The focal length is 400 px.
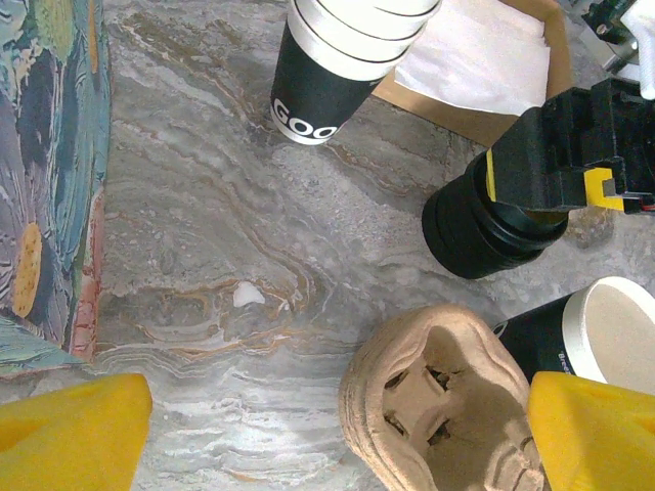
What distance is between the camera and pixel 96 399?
76 mm

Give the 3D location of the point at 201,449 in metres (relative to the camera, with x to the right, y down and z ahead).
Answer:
(-0.078, 0.121, 0.237)

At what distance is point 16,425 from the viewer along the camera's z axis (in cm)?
7.1

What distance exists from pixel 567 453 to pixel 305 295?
8.94 inches

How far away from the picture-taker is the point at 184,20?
1.117 feet

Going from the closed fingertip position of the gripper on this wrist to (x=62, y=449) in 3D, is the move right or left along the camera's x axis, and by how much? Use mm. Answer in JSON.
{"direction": "left", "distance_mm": 46}

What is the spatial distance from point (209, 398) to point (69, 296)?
0.377 feet

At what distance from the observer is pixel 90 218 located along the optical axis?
8.31 inches

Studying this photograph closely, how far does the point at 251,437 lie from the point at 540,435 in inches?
8.00

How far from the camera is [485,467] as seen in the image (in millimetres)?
226

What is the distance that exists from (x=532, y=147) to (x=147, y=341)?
0.842 feet

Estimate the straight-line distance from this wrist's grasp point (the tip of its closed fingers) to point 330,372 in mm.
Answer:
197

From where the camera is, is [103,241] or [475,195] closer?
[103,241]

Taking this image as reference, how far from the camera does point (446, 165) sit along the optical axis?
1.304ft

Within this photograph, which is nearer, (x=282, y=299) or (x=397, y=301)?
(x=282, y=299)

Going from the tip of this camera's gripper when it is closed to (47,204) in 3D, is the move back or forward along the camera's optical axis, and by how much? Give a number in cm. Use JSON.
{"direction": "forward", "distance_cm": 4.4}

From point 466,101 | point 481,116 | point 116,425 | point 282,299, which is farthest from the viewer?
point 481,116

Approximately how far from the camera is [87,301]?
0.206 m

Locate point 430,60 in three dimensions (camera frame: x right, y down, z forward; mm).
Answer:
(85, -162, 348)

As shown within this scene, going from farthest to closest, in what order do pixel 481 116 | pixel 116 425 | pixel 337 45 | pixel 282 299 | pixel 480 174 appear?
pixel 481 116, pixel 480 174, pixel 282 299, pixel 337 45, pixel 116 425

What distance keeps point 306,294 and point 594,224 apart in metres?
0.359

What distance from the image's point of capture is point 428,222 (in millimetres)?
351

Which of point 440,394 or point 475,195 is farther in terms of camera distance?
point 475,195

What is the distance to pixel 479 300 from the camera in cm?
35.4

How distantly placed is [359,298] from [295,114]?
0.491 feet

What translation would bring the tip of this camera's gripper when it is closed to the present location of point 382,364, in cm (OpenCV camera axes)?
(2.5, 2.9, 12.2)

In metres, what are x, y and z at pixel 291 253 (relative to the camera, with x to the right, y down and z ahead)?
(-0.031, 0.005, 0.303)
